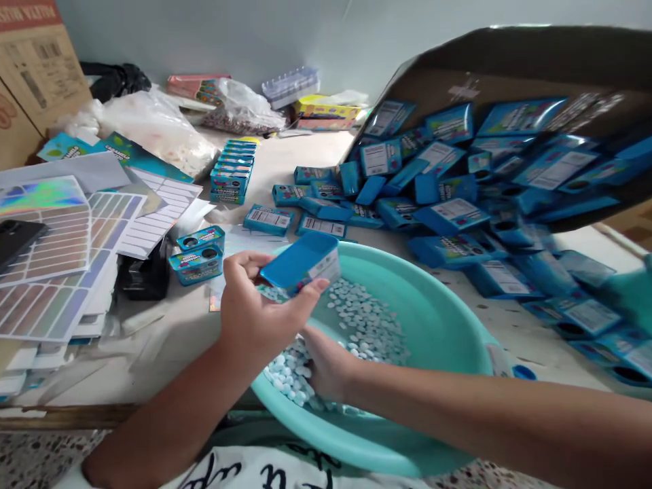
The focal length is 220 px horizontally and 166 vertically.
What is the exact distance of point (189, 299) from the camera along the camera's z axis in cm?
30.7

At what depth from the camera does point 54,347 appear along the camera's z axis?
154 mm

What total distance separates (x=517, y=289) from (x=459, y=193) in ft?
0.90

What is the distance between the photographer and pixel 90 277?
20.3cm

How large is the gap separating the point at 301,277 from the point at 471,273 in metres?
0.47

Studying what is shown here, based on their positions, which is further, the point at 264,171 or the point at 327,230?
the point at 264,171

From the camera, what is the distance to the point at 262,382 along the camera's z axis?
0.732ft

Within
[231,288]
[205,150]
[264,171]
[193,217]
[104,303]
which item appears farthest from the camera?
[264,171]

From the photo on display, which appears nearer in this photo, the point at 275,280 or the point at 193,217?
the point at 275,280

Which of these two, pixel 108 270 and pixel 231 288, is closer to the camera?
pixel 231 288

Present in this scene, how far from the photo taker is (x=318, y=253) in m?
0.21

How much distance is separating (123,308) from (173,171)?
38.1 cm

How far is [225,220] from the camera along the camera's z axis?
17.81 inches

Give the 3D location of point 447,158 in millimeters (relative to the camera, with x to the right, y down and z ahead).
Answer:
(246, -254, 643)

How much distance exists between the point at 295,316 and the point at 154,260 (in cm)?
25.4

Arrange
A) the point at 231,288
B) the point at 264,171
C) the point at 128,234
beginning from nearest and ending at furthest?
the point at 231,288
the point at 128,234
the point at 264,171

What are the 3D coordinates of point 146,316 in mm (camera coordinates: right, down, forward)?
(-257, 148, 253)

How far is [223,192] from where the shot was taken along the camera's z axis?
45.4cm

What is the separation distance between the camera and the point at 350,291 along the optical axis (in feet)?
1.46

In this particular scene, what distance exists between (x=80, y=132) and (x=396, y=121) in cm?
72.4

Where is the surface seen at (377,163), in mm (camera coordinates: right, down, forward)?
(111, -262, 630)

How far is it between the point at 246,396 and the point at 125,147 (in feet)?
1.90

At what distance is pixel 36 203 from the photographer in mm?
212
